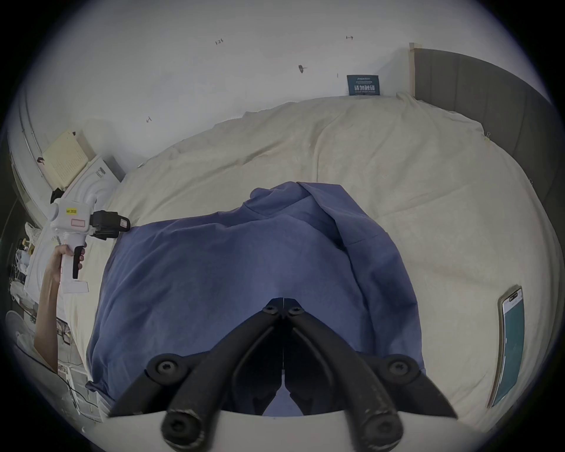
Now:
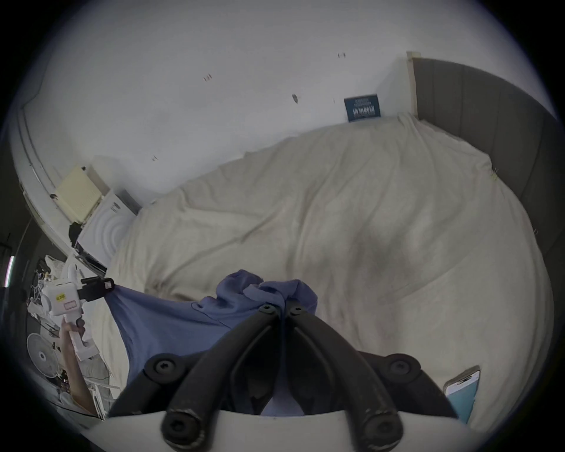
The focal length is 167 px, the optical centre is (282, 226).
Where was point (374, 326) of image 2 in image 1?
[412, 226]
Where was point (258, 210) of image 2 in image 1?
[263, 141]
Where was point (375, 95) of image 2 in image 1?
[376, 76]
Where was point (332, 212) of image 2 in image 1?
[343, 139]
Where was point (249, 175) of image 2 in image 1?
[250, 125]
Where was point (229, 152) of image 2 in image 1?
[228, 115]
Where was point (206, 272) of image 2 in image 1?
[197, 196]
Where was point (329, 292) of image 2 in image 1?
[353, 193]
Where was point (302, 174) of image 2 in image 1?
[308, 119]
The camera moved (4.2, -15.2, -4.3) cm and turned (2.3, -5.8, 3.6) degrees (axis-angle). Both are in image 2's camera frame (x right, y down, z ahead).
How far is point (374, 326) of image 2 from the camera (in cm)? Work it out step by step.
Match in image 1: (412, 226)
Lens distortion: too large to triangulate
Depth by eye ≈ 19.4 cm
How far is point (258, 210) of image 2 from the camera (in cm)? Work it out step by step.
Match in image 1: (263, 141)
Lens distortion: too large to triangulate
Depth by eye ≈ 43.6 cm
